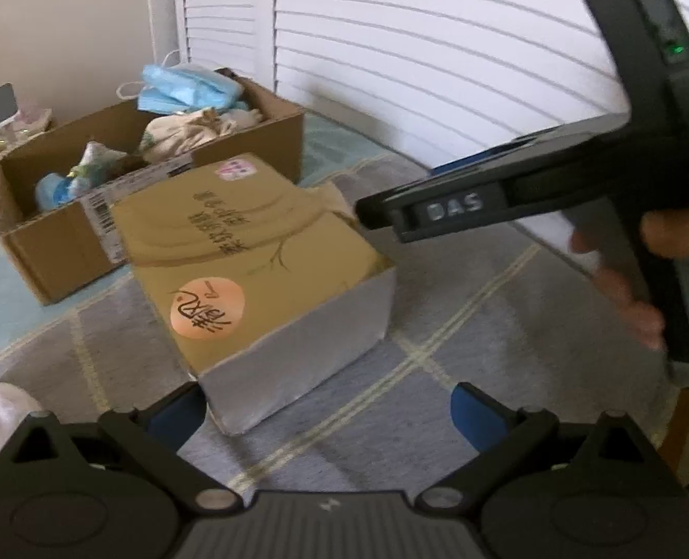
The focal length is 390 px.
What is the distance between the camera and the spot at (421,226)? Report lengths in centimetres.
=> It's 14.6 centimeters away.
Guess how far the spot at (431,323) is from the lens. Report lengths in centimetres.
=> About 21.5 centimeters.
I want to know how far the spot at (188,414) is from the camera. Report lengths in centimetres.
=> The camera is 11.2 centimeters from the spot at (188,414).
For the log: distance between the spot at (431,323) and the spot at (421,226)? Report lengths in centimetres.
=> About 8.5 centimeters.
